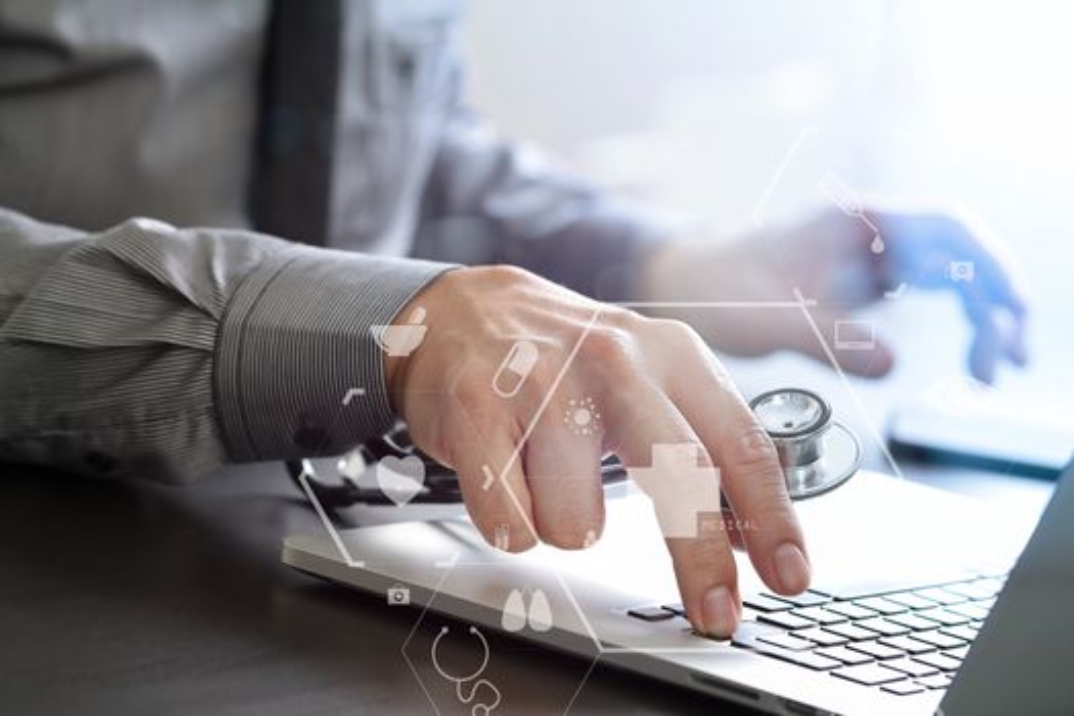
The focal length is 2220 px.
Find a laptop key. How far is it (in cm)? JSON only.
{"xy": [798, 657], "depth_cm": 78.2}
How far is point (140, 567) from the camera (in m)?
0.907
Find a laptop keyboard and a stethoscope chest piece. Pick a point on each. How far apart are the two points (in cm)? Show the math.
Laptop keyboard: at (866, 631), depth ≈ 81.4 cm
Stethoscope chest piece: at (807, 440), depth ≈ 81.0 cm
Gap in the image plane ≈ 7.3 cm
Depth gap = 81.4 - 81.0 = 0.4 cm
Total distance = √(gap in the image plane² + depth gap²) = √(7.3² + 0.4²) = 7.3 cm
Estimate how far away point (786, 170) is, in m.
0.872
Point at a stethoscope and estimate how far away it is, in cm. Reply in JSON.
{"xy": [774, 410], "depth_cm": 81.6}
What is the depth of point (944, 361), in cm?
83.8
